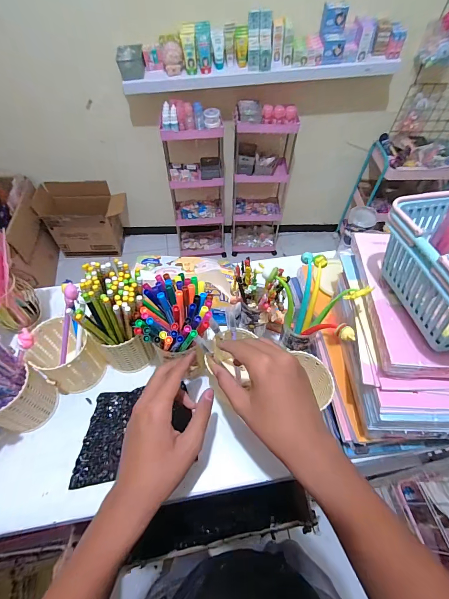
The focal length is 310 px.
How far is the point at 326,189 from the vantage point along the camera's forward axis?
1.893 m

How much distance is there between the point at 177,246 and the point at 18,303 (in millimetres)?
1604

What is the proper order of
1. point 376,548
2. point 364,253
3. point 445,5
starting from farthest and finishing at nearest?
point 445,5 > point 364,253 > point 376,548

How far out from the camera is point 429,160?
4.986 ft

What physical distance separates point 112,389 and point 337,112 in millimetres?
1769

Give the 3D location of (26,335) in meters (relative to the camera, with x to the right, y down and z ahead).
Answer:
(-0.252, 0.046, 0.389)

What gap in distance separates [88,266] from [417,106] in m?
1.715

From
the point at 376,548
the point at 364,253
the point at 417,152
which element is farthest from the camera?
the point at 417,152

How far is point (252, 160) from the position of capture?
5.243 ft

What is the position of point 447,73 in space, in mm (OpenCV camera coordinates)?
(1026, -1039, 1410)

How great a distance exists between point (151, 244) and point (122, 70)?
1.035m

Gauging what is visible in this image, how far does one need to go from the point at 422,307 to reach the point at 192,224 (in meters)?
1.652

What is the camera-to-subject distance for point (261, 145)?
1.651 m

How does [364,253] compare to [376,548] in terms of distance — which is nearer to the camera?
[376,548]

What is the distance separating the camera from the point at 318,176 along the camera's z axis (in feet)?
6.112

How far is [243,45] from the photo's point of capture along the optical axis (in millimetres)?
1240

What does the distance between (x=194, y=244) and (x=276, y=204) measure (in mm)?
589

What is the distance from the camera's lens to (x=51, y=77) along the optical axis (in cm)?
170.2

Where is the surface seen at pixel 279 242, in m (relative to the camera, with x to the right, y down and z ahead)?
(0.387, -0.404, 2.173)

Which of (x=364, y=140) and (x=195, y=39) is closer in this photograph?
(x=195, y=39)

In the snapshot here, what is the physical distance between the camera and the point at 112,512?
0.991 ft

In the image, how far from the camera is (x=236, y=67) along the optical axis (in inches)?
51.03

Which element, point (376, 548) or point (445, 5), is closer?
point (376, 548)
